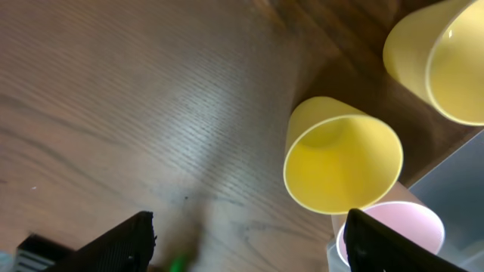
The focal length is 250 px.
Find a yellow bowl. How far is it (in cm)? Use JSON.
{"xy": [343, 162], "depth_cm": 21.2}
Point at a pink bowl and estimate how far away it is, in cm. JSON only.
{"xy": [405, 216], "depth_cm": 18.2}
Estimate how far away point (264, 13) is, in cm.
20.3
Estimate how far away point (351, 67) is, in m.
0.21
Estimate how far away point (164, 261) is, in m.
0.34
